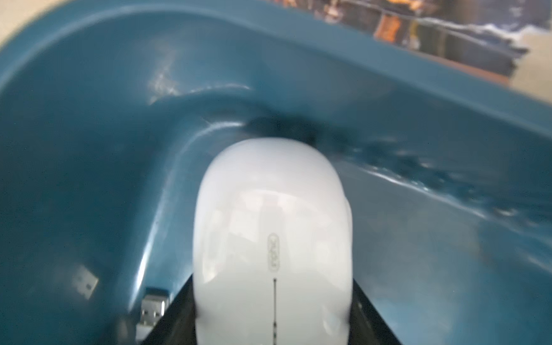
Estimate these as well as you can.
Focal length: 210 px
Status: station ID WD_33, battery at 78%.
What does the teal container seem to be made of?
Smooth, shiny plastic

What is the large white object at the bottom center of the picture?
It looks like a white computer mouse.

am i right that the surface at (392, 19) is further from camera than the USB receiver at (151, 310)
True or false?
False.

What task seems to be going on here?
Handling an object in a bin

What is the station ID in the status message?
WD_33

